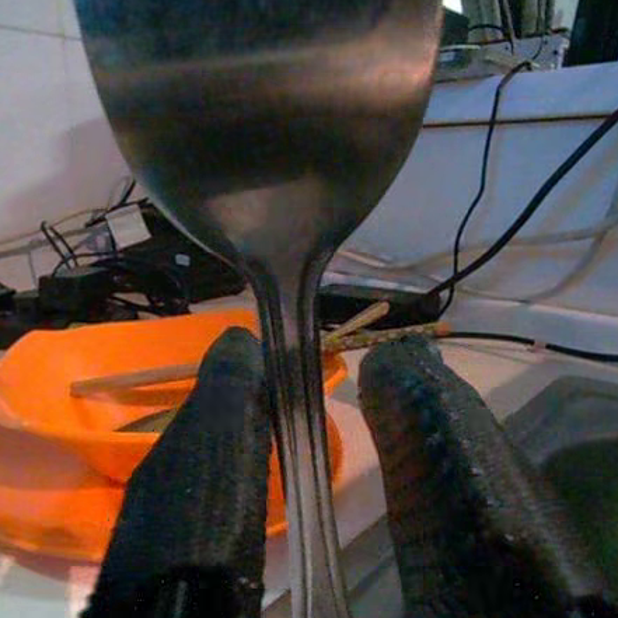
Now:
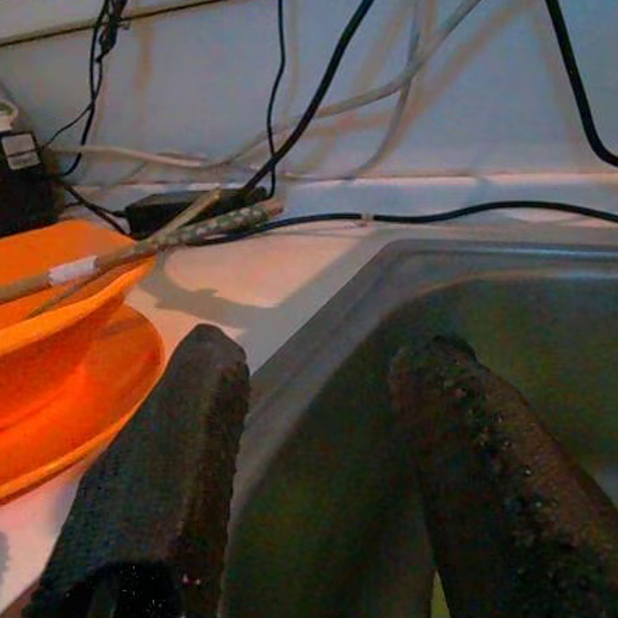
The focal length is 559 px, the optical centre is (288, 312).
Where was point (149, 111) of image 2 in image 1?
hidden
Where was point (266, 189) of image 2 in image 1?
[443, 300]
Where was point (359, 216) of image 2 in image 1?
[531, 342]
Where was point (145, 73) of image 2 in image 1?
hidden
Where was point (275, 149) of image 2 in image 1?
[459, 266]
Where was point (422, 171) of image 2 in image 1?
[605, 309]
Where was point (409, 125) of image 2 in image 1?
[599, 264]
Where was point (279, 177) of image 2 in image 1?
[457, 289]
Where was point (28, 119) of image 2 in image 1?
hidden
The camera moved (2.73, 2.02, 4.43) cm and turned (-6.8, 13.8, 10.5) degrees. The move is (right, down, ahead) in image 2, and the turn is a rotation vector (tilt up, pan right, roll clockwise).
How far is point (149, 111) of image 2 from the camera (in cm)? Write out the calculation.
Match in image 1: hidden, so can't triangulate
Estimated depth ~ 56.6 cm
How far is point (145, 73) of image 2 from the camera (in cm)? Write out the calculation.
Match in image 1: hidden, so can't triangulate
Estimated depth ~ 54.7 cm
